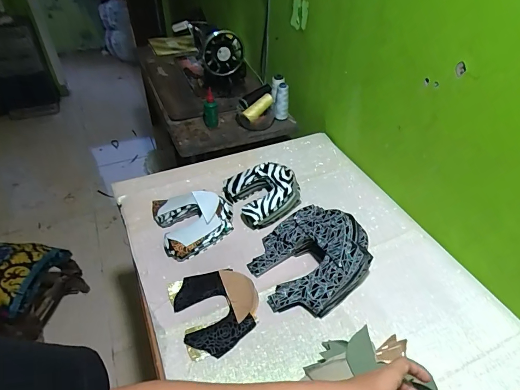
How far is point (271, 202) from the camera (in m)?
0.806
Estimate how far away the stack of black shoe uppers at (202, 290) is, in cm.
63.8
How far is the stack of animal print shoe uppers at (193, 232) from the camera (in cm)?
78.1
